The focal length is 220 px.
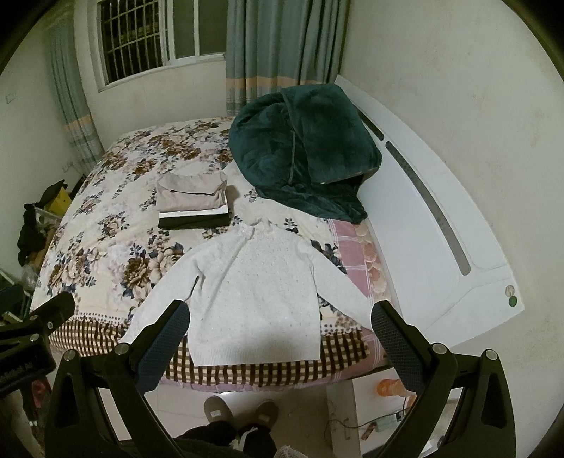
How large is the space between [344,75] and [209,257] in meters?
1.549

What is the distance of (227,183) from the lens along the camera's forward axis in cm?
104.0

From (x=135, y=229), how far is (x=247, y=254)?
54.5 centimetres

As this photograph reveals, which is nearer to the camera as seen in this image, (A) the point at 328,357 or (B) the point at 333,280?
(A) the point at 328,357

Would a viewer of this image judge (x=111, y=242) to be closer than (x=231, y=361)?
No

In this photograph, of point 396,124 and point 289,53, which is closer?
point 396,124

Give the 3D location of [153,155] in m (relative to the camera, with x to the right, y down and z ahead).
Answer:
(-0.816, -0.536, 1.157)

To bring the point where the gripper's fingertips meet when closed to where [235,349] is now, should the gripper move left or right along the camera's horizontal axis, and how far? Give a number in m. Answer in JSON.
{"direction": "left", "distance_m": 0.139}

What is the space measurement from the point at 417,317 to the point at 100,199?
1.642 meters

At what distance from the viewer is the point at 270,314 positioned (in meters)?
0.670

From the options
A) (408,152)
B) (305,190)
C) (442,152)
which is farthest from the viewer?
(305,190)

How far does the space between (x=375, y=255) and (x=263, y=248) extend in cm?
48.5

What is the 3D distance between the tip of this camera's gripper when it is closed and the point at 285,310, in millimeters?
588

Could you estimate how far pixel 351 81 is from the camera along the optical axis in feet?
3.748

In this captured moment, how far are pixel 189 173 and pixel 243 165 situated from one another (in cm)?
31.0

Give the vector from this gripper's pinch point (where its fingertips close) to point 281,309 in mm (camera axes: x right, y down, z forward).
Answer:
(3, 195, 554)

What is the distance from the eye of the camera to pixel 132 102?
1.339 meters

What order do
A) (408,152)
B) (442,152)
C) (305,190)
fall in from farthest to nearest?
1. (305,190)
2. (408,152)
3. (442,152)

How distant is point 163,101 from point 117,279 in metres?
1.602

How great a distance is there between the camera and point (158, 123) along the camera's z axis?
1575mm

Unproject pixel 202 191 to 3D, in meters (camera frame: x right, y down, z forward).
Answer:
(-0.311, -0.187, 0.817)

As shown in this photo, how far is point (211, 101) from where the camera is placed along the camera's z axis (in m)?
1.528

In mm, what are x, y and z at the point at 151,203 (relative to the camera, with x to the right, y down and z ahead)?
(-637, -175, 929)

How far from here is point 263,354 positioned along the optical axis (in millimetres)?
592

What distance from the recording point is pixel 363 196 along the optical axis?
1.033 metres

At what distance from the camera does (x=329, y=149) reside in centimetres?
94.6

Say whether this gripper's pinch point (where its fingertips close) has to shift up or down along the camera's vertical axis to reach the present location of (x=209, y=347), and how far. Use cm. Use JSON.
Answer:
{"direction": "down", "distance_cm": 30.0}
